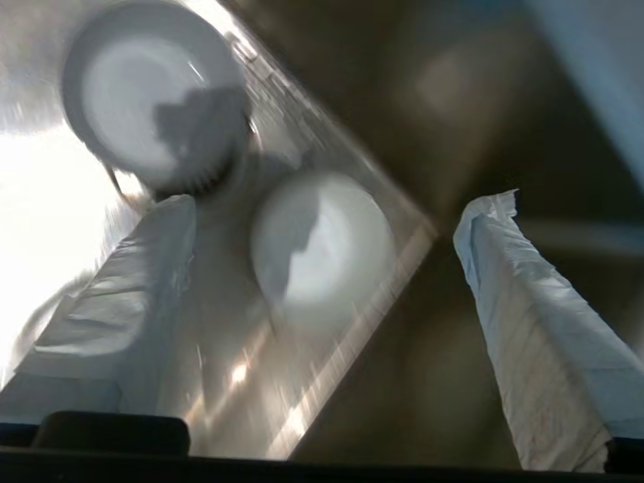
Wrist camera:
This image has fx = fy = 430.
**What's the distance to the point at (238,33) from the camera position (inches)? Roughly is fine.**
13 in

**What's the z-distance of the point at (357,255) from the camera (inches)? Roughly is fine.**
16 in

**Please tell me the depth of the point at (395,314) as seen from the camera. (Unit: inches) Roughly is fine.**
17 in

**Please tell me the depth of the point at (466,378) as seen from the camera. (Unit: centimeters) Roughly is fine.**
34 cm

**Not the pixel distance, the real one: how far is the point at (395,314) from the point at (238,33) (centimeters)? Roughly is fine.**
28 cm

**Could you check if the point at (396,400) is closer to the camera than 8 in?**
no

